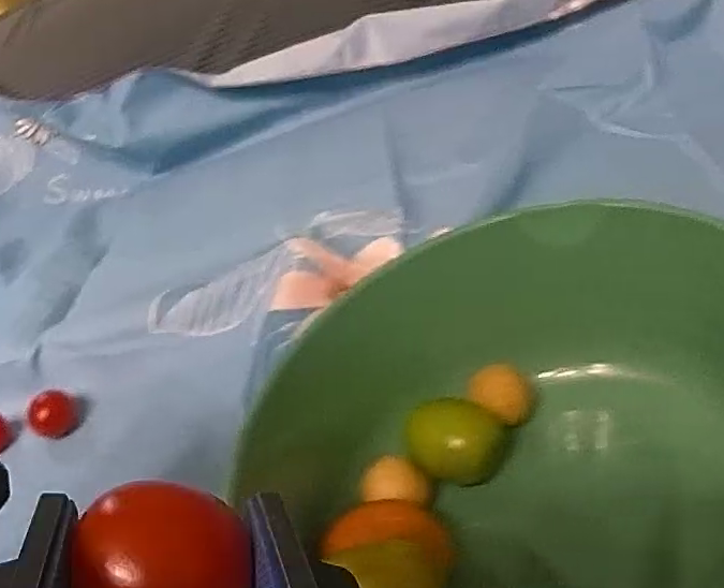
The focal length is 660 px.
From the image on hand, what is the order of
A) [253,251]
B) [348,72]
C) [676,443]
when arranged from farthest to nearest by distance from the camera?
[348,72] → [253,251] → [676,443]

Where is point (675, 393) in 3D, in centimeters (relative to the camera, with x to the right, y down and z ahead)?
(12.8, 3.5, 24.2)

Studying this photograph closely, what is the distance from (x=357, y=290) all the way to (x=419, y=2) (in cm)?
44.2

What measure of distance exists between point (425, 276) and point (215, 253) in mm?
225

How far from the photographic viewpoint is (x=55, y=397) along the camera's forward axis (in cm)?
34.8

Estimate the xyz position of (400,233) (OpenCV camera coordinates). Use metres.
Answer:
(0.023, -0.035, 0.390)

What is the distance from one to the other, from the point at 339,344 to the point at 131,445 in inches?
5.97

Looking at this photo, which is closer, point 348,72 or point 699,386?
point 699,386

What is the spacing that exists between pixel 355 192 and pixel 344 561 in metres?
0.307

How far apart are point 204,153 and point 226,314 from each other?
289 millimetres

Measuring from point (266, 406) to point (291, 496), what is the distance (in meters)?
0.033

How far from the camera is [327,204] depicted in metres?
0.454

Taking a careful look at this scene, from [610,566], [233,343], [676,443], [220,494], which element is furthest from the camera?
[233,343]

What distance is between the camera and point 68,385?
1.227 feet

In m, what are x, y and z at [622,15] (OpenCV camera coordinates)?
(0.228, -0.222, 0.482)

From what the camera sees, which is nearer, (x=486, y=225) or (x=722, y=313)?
(x=722, y=313)

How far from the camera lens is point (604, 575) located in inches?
8.15

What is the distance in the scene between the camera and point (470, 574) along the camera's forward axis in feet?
0.729

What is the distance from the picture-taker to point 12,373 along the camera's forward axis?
37.6 centimetres

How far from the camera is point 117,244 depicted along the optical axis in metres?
0.508

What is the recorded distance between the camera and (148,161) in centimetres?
60.2

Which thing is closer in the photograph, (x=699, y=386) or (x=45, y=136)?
(x=699, y=386)

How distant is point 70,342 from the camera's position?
37.7cm
